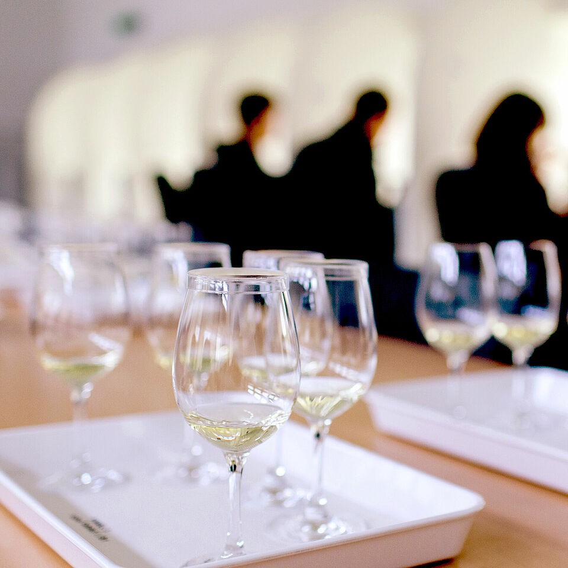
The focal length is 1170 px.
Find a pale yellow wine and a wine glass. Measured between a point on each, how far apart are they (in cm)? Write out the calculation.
Pale yellow wine: at (236, 423), depth ≈ 66.9 cm
Wine glass: at (225, 377), depth ≈ 66.3 cm
Difference across the image ≈ 2.8 cm
Depth difference = 66.9 - 66.3 = 0.6 cm
Distance = sqrt(difference across the image^2 + depth difference^2) = sqrt(2.8^2 + 0.6^2) = 2.9 cm
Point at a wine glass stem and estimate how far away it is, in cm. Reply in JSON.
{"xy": [234, 505], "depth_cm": 69.0}
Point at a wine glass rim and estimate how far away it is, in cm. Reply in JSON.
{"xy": [237, 281], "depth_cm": 66.2}
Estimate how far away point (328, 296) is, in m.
0.783
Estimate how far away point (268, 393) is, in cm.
67.3
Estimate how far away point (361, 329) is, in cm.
78.3
